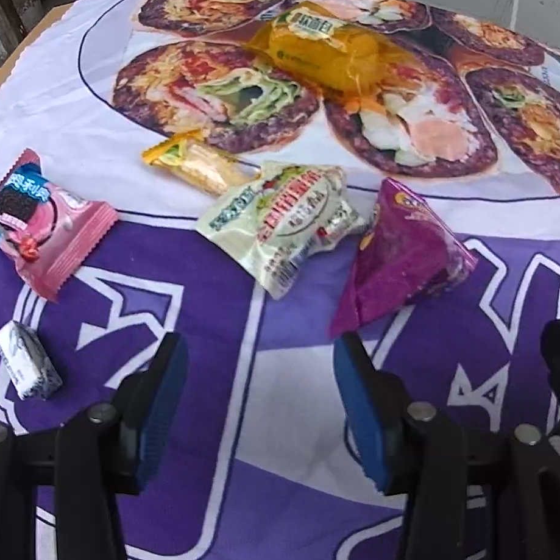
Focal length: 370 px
> A cursor meant for the purple chip pack at pixel (400, 259) was placed on the small wrapped candy at pixel (28, 368) by mistake. Which direction, as seen in this photo, corrects it: right or left?
right
> Hooking the purple chip pack at pixel (400, 259) and towing it rightward across the picture would take it which way, toward the centre or away from the centre?
away from the centre
> In top-left-origin pixel coordinates, would checking whether the y of the big yellow pack at pixel (327, 52) is below the y of the small wrapped candy at pixel (28, 368) numerically return true?
yes
> Seen from the camera, is the motion right or left when the hand shifts sideways from where the small wrapped candy at pixel (28, 368) is to where the thin yellow bar is?
right
> To swap the places of the big yellow pack at pixel (327, 52) and the thin yellow bar, which way in the image must the big yellow pack at pixel (327, 52) move, left or right?
left
> Would you need to add to the pink cookie pack at pixel (47, 222)'s x-coordinate to reach the centre's x?
yes
